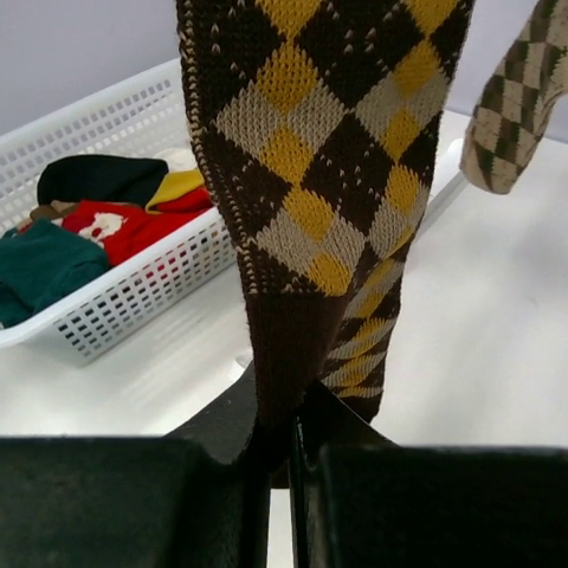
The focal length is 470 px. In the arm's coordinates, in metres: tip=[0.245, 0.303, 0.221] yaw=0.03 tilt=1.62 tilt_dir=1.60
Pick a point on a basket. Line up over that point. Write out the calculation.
Basket: pixel (116, 321)
Where the gripper would land: (315, 532)
Gap right in the image ≈ -0.155 m
Gap up in the image ≈ 0.151 m
Image right, in the arm's axes = (cos(yaw), sin(yaw)) = (cos(0.03), sin(0.03)) = (1.000, 0.030)
Image up, in the arm's axes = (-sin(yaw), cos(yaw)) = (-0.030, 1.000)
Move = gap right × image right + gap up × image up = -0.155 × (1.000, 0.030) + 0.151 × (-0.030, 1.000) = (-0.160, 0.146) m
New position = tip + move = (0.245, 0.303) + (-0.160, 0.146) = (0.085, 0.449) m
Length of the move = √((-0.160)² + 0.146²) = 0.217 m
Already lined up (within 0.02 m)? 0.217 ≥ 0.02, so no
